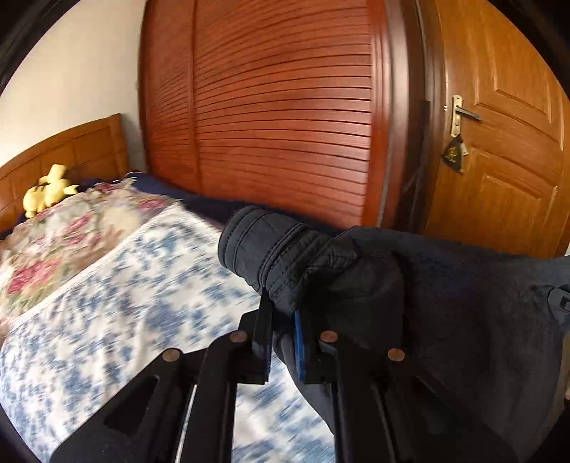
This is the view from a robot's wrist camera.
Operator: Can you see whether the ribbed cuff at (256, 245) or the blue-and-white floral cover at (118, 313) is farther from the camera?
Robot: The blue-and-white floral cover is farther.
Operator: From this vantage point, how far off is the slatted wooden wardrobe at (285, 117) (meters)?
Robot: Looks like 0.468 m.
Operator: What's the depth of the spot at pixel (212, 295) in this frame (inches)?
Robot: The depth is 13.5 in.
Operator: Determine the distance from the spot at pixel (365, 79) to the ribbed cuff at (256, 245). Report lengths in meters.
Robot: Approximately 0.397 m.
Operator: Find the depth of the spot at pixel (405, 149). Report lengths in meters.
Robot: Depth: 0.331 m.
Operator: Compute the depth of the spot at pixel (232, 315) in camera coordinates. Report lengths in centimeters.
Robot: About 31.0 cm.
